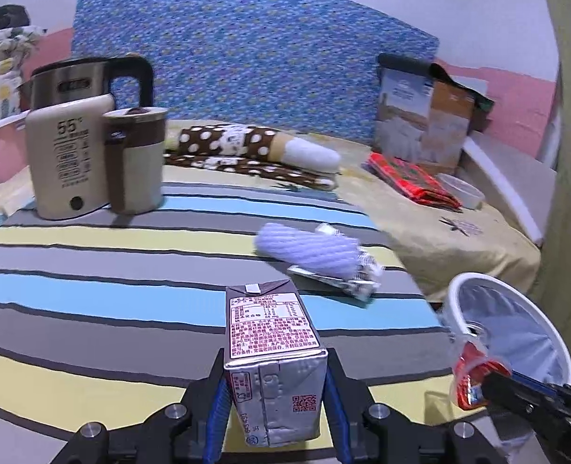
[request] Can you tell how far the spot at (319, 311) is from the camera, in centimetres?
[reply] Roughly 25.5 centimetres from the viewpoint.
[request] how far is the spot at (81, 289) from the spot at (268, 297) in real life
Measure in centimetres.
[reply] ~20.1 centimetres
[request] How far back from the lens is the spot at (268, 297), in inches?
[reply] Maybe 5.2 inches.
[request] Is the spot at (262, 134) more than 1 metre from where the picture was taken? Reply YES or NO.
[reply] NO
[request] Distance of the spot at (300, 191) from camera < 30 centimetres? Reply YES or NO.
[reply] NO
